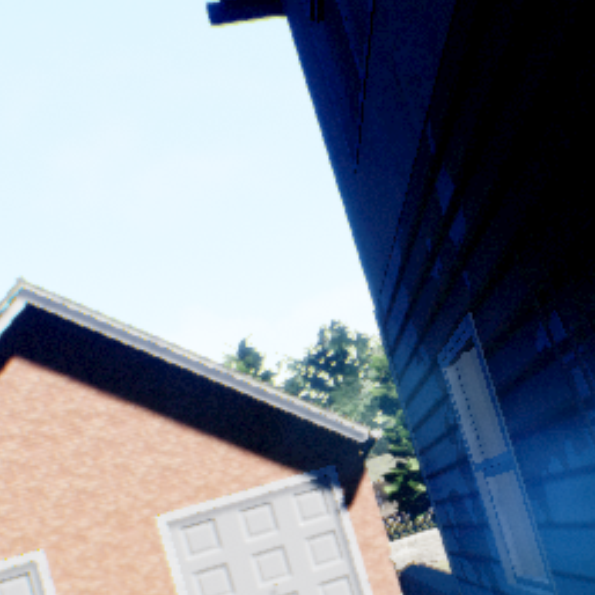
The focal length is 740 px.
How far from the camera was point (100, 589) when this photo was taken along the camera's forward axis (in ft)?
46.6

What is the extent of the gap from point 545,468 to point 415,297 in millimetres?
2096

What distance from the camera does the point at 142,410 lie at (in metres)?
15.2

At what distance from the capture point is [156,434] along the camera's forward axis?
15.0 metres

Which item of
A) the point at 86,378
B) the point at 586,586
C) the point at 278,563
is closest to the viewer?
the point at 586,586

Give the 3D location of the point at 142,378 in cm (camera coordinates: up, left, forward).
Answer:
(-165, 291, 1537)

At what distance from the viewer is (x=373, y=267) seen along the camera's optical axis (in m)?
6.47

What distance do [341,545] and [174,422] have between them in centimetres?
402

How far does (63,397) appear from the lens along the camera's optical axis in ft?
50.2

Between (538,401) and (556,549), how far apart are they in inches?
31.0

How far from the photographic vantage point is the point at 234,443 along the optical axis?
14.9 meters

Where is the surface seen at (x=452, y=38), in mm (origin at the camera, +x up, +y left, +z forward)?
(1030, -643, 3173)

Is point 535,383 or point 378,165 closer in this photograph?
point 535,383

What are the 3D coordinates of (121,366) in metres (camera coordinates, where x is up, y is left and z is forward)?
(-1.43, 3.29, 15.44)

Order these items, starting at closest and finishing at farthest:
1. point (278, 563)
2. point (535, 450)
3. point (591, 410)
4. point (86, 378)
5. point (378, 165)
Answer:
point (591, 410), point (535, 450), point (378, 165), point (278, 563), point (86, 378)

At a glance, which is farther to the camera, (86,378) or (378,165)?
(86,378)

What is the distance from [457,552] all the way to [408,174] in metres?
3.21

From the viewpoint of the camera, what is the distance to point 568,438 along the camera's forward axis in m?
2.78

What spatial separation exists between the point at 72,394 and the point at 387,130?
12.0 m

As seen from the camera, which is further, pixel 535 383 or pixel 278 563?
pixel 278 563

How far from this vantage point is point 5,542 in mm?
14517

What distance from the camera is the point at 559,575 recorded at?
327 cm

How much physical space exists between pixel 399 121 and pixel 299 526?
11.5 meters
